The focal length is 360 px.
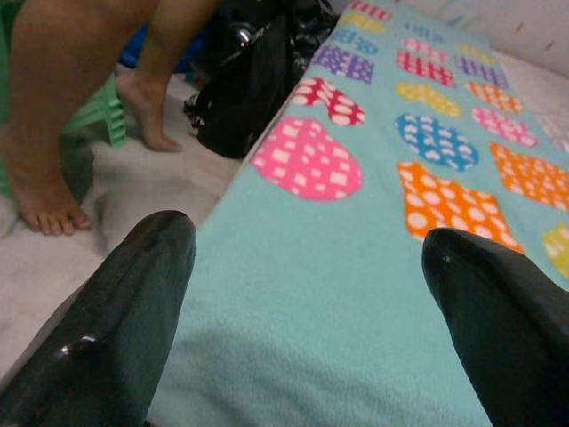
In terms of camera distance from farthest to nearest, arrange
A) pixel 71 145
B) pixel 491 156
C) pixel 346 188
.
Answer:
pixel 71 145 → pixel 491 156 → pixel 346 188

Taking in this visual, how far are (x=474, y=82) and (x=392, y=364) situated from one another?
2.546 feet

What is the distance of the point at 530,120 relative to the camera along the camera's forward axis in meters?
0.718

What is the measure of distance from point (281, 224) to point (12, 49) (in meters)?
0.466

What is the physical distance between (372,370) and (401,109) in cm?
43.5

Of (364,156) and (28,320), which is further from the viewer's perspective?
(28,320)

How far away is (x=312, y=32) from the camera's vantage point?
35.04 inches

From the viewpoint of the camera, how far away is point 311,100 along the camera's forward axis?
47.0cm

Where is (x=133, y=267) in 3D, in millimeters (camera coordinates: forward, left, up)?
(68, 29, -10)

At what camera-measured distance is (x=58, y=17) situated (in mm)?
436

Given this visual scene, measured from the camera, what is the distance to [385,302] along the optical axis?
0.268 meters

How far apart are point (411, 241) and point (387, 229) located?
0.024 metres

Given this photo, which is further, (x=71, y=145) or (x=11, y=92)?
(x=71, y=145)

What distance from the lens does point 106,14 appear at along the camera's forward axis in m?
0.436

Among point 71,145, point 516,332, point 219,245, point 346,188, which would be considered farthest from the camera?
point 71,145

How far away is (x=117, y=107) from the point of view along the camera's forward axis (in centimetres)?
86.7

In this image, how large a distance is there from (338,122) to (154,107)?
1.918 feet

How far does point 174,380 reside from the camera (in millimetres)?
223

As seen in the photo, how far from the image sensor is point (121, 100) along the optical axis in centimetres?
87.3

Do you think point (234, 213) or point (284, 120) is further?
point (284, 120)

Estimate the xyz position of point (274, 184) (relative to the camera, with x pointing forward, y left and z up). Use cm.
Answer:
(33.0, 1.3, 2.7)

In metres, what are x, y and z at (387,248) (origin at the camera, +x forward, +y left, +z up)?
(0.312, -0.085, -0.030)

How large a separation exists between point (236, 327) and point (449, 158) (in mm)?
386
